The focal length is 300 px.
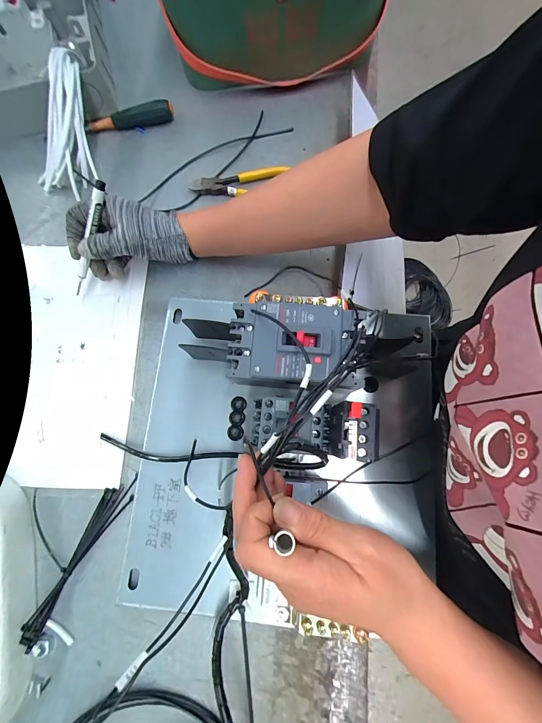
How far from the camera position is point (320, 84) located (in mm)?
447

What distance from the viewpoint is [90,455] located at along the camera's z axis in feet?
1.110

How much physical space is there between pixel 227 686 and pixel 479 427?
0.339m

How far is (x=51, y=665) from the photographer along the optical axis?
29.7 cm

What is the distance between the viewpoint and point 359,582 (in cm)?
17.4

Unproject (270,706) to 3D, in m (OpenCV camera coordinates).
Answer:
(0.000, 0.325, 0.285)

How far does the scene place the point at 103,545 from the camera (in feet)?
1.054

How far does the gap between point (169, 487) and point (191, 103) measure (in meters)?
0.530

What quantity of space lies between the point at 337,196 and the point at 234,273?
15.9 cm

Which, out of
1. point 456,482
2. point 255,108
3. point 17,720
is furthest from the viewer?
point 255,108

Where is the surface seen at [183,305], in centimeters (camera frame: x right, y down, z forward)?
(-10.5, -6.7, 36.3)

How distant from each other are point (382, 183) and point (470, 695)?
1.136 feet

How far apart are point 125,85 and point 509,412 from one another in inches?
24.94

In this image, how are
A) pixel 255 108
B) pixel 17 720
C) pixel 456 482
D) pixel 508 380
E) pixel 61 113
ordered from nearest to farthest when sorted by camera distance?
pixel 508 380, pixel 456 482, pixel 17 720, pixel 61 113, pixel 255 108

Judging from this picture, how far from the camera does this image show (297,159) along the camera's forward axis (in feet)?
1.403

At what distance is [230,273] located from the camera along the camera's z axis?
1.268ft

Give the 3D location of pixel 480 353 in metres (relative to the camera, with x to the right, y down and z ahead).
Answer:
(0.135, -0.005, 0.196)

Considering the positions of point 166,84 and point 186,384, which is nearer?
point 186,384

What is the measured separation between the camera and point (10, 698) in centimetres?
27.1

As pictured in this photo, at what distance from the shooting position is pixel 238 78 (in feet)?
1.400

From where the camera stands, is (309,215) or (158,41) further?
(158,41)

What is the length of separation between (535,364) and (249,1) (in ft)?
1.695

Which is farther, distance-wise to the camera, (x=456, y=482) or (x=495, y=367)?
(x=456, y=482)
